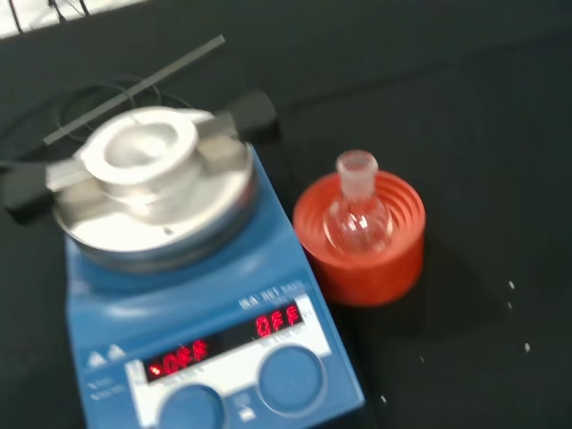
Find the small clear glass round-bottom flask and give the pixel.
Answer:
(360,213)

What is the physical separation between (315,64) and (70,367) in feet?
1.33

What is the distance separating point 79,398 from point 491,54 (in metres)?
0.51

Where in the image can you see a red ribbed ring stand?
(366, 282)

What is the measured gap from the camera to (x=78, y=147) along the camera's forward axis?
57.9 cm

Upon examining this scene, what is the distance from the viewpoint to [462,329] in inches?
14.78

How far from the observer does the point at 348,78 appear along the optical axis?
1.946ft

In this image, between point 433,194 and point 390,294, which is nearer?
point 390,294

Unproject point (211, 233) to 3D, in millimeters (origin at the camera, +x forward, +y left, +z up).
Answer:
(362, 51, -12)

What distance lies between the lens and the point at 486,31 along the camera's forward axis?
615 millimetres

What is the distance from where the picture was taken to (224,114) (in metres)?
0.39

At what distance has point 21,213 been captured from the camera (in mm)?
356

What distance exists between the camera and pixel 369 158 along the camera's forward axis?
0.37 meters

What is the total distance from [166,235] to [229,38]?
0.41 meters

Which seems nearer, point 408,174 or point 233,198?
point 233,198

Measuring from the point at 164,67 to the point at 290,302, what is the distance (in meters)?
0.42

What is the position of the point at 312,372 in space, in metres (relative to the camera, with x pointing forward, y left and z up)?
(0.328, -0.014, -0.094)

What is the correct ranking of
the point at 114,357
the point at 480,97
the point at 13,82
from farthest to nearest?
the point at 13,82, the point at 480,97, the point at 114,357

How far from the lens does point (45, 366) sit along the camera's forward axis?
0.40 m
